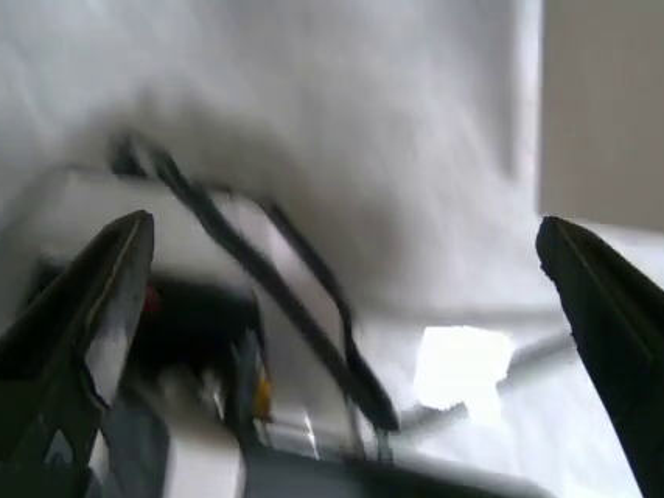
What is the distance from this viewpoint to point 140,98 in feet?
2.501

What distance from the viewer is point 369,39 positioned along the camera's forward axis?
2.315 feet

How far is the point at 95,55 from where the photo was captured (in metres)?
0.761

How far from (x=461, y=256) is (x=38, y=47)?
0.728m

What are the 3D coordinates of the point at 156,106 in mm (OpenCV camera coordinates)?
(-269, -217, 762)

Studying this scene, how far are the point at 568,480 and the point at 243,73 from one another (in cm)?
80.8

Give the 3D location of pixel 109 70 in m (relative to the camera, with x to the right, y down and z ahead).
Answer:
(-0.342, -0.274, 0.762)

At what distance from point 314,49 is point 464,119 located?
23.2 cm

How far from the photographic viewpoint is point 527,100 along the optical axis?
70.5 centimetres

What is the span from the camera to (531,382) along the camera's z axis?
798mm

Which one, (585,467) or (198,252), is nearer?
(198,252)

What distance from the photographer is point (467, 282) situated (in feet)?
2.517

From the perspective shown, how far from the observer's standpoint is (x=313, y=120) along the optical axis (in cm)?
73.5

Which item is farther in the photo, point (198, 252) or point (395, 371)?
point (395, 371)

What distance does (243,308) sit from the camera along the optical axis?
601 mm

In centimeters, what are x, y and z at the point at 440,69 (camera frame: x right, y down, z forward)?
(14.8, -24.7, 70.0)

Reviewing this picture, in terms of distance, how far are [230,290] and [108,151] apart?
353mm

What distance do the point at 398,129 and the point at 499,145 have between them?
0.468ft

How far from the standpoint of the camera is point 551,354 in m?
0.786

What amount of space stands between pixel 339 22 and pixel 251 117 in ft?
0.601
